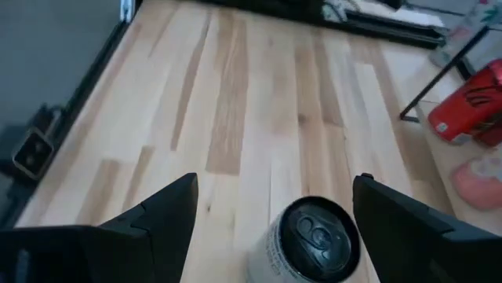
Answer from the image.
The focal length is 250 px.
**Question:** To touch the canned beverage at x=306, y=251, would the camera have to travel farther than the red can at x=466, y=114 is from it?
**Answer:** no

**Question:** To slide the canned beverage at x=306, y=251 away from the red can at x=466, y=114, which way should I push it, right or left, from the camera's view?
**Answer:** left

**Question:** Pulled directly away from the camera, would the red can at x=466, y=114 lead the way ahead of the canned beverage at x=306, y=251?
**Answer:** yes

**Question:** If the red can at x=466, y=114 tows the canned beverage at x=306, y=251 behind it, which way is the pair heading in the image, left or right?
**Answer:** right

